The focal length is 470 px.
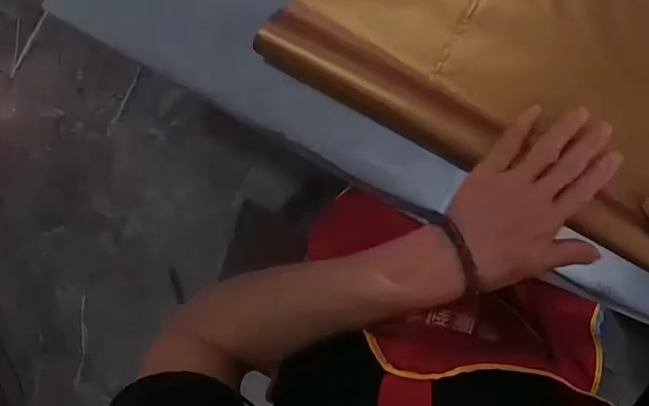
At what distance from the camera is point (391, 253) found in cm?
29.7

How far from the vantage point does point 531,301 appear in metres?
0.42

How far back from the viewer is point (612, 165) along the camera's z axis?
0.29 metres

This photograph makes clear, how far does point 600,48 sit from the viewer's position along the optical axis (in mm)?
299

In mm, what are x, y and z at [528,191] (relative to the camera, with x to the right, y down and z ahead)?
(136, -7, 293)

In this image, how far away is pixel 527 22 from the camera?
1.019 feet

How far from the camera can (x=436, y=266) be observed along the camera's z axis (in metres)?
0.29

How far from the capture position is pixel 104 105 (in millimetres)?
1017

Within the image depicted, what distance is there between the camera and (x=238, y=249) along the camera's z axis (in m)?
0.66

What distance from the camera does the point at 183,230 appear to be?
1.05 meters
